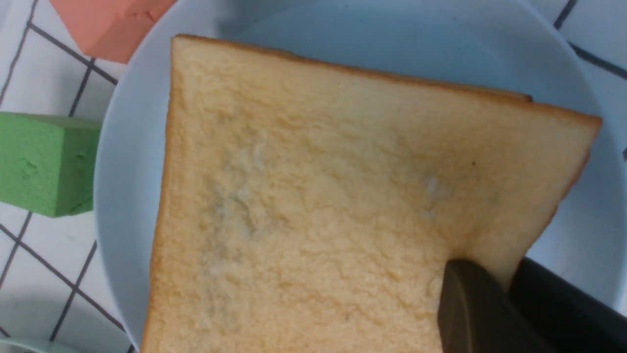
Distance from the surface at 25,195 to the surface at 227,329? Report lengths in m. about 0.111 m
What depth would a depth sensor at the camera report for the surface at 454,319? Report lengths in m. about 0.102 m
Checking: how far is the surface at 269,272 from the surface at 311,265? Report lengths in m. about 0.013 m
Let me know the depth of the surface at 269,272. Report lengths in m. about 0.122 m
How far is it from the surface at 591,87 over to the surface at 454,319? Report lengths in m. about 0.082 m
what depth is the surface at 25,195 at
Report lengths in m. about 0.179 m
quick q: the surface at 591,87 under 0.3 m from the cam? yes
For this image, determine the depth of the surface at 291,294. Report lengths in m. about 0.121 m
